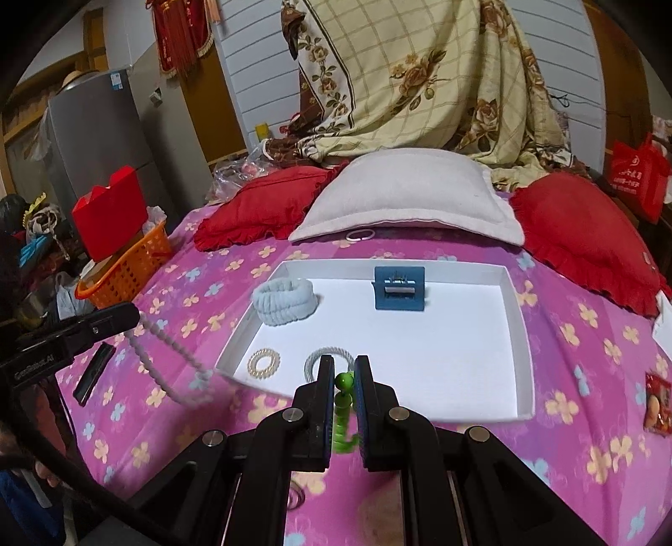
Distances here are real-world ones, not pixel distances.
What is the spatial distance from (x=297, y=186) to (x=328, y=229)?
0.544 ft

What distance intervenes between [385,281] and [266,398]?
0.199 m

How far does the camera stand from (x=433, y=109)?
618 millimetres

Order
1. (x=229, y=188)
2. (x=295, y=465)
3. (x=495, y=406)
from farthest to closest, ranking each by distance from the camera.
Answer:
(x=229, y=188) → (x=495, y=406) → (x=295, y=465)

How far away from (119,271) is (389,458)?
678 millimetres

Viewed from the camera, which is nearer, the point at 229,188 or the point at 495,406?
the point at 495,406

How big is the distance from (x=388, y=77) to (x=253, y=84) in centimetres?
69.7

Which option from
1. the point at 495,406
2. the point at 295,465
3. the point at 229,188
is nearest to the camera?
the point at 295,465

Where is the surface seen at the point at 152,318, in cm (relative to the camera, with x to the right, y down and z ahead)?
(-38.9, 4.1, 43.9)

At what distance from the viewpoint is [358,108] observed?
77.7 cm

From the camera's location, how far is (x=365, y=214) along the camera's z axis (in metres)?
0.434

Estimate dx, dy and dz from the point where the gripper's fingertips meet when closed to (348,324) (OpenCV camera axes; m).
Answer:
(0.012, -0.004, 0.197)

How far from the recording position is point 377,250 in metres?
0.437

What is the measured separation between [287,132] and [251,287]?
0.874 meters

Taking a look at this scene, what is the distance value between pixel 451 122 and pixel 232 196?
0.817 m

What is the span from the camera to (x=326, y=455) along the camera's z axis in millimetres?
63

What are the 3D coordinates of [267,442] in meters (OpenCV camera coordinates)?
(-0.019, 0.039, 0.061)

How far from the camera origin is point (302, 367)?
0.292 meters

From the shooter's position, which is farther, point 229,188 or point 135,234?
point 229,188

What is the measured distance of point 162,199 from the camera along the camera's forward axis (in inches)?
46.81

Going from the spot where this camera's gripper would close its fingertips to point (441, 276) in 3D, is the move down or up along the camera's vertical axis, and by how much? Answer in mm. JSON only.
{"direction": "up", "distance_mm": 68}

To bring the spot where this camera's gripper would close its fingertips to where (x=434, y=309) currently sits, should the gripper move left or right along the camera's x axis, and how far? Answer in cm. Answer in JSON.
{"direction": "right", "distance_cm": 12.1}

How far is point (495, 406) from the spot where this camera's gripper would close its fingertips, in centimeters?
18.7

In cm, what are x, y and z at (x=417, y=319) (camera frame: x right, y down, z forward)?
(9.8, 2.5, 30.8)

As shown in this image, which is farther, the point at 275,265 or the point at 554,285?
the point at 275,265

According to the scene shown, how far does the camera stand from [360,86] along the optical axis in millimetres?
728

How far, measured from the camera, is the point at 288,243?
0.523 m
